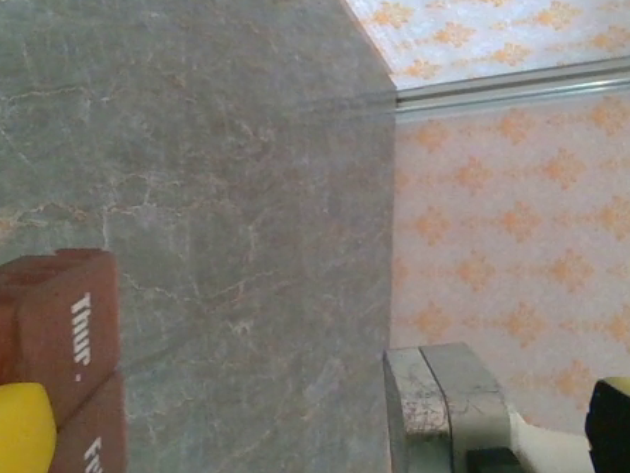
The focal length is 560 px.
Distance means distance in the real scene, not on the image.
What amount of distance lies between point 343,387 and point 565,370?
1.033ft

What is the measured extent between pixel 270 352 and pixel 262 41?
0.254 m

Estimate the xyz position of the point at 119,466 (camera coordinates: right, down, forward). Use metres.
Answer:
(-0.045, 0.053, 0.131)

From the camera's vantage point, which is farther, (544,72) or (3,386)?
(544,72)

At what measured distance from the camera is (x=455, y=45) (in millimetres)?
734

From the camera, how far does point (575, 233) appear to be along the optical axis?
0.738 m

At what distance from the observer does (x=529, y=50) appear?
0.731 m

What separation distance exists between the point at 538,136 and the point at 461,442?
2.479 feet

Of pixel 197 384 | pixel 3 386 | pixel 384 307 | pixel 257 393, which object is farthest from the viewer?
pixel 384 307

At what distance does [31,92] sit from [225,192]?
0.532 feet

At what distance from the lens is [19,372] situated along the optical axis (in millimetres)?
95

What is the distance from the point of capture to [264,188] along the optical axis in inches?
17.71

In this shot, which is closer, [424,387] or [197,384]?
[424,387]

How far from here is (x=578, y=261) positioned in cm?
73.0

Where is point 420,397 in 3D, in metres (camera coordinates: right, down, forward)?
(0.022, 0.033, 0.117)

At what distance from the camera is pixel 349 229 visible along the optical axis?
0.613 metres

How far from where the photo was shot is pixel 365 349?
645mm
